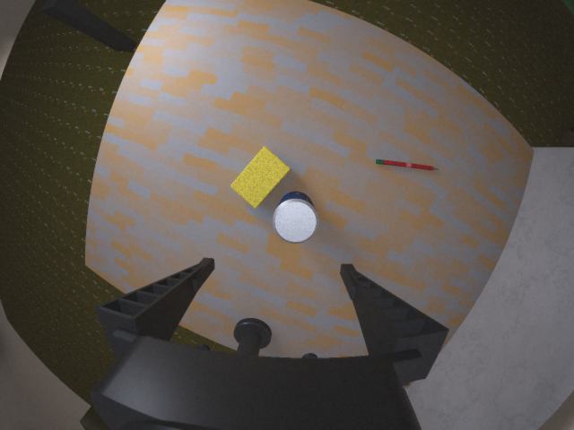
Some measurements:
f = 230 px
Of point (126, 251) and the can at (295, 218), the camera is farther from point (126, 251).
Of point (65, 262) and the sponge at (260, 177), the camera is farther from point (65, 262).
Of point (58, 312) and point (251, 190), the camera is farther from point (58, 312).
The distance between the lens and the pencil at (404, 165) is 41 cm.
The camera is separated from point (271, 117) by 41 cm.
